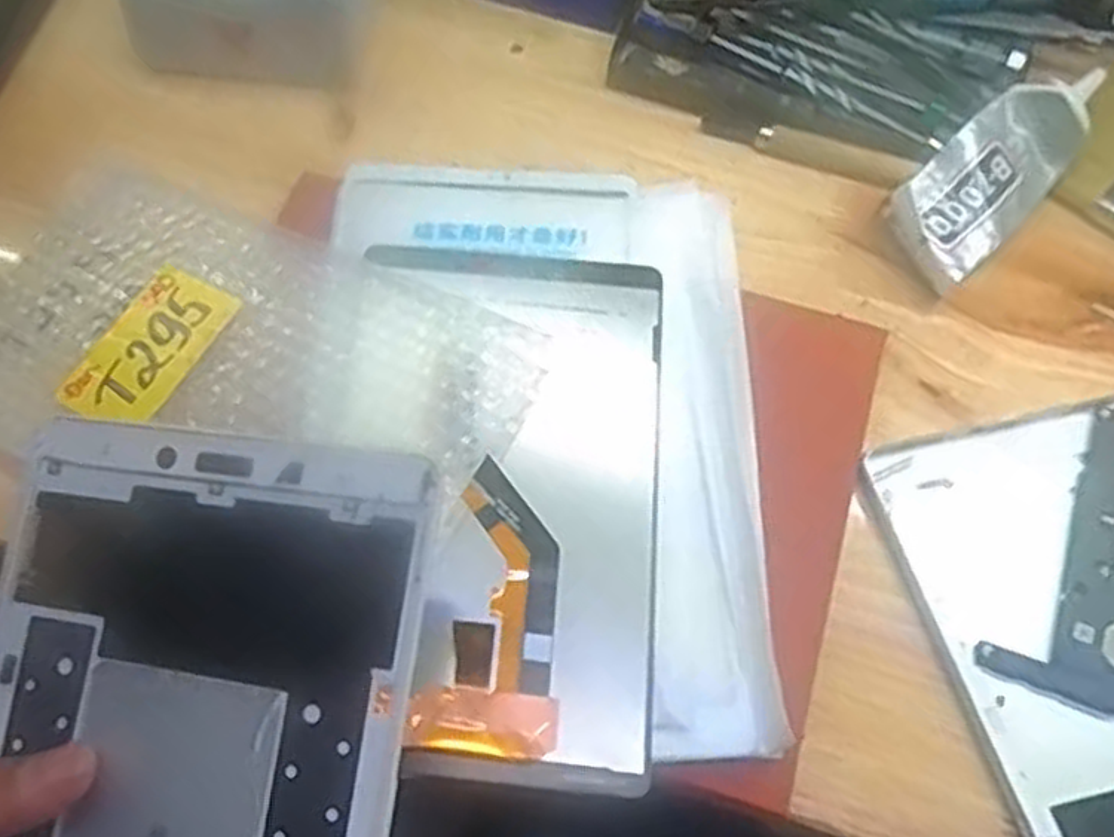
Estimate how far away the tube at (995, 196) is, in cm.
41.4
